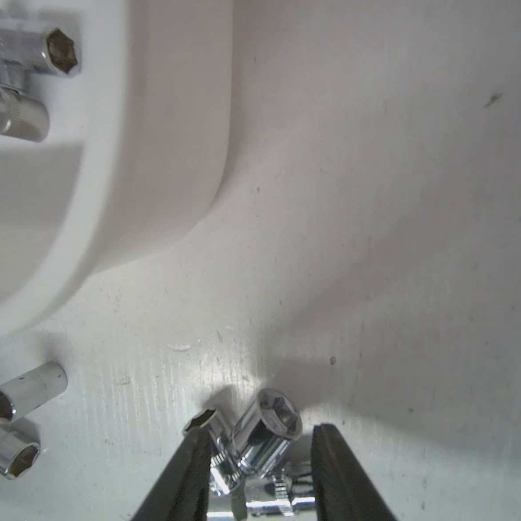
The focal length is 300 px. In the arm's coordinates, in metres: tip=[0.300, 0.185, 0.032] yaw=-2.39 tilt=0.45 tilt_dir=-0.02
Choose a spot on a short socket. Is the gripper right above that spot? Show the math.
Short socket: at (6, 449)
Going straight down, the gripper lands at: (255, 420)
Error right in the image ≈ -0.133 m
Error up in the image ≈ -0.048 m
Image right, in the arm's axes = (cos(yaw), sin(yaw)) = (cos(-2.39), sin(-2.39)) = (-0.731, -0.683)
Image up, in the arm's axes = (-sin(yaw), cos(yaw)) = (0.683, -0.731)
Move = error right × image right + error up × image up = -0.133 × (-0.731, -0.683) + (-0.048) × (0.683, -0.731) = (0.064, 0.126) m
Goal = tip + move = (0.300, 0.185) + (0.064, 0.126) = (0.364, 0.311) m
Distance to move = √(0.064² + 0.126²) = 0.141 m
Lined up (within 0.02 m)? 0.141 ≥ 0.02, so no
